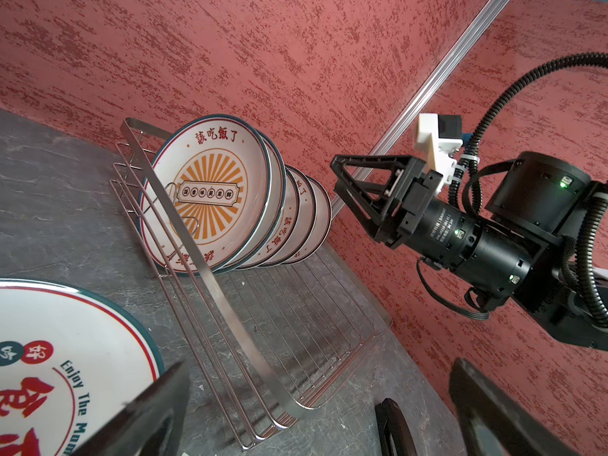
Comparing point (x=292, y=306) with point (x=27, y=343), the nearer to the camera is point (x=27, y=343).
Seen from the camera, point (x=148, y=262) lies at a depth of 358 mm.
A straight line from point (x=292, y=306) to point (x=59, y=314) would be 324 mm long.
The distance from the camera to point (x=439, y=358) comes out to 697 mm.
The estimated depth of point (x=509, y=350) from the camera is 608 mm.
Looking through the camera, point (x=59, y=314) is about 238 mm away.
Point (x=328, y=296) has a depth from the camera of 617 mm.
